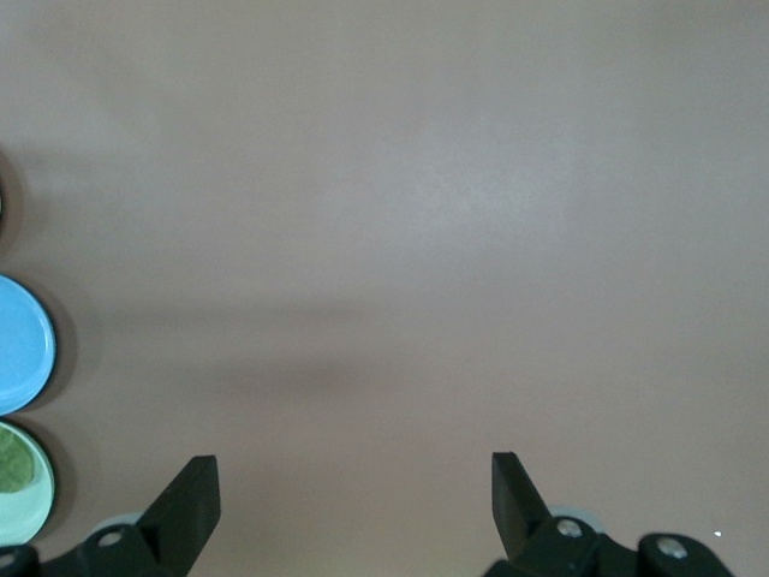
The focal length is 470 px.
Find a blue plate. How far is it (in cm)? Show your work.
Pixel: (28, 343)
Opposite edges: (27, 291), (27, 403)
Apparent size = 403 − 291 = 112 px
Real size ≈ 15.1 cm
Depth = focal length × real size ÷ apparent size = 470 × 15.1 ÷ 112 = 63.4 cm
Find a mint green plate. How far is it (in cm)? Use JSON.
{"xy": [28, 486], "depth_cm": 64.6}
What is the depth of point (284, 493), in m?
0.655
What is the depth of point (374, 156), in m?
0.605
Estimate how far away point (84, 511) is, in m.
0.660
